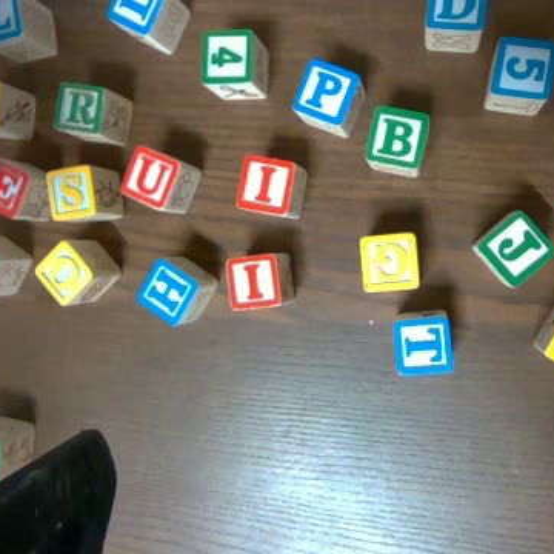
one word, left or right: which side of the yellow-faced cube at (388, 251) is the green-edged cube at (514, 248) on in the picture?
right
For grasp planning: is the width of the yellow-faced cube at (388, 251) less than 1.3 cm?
no
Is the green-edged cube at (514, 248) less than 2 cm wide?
no
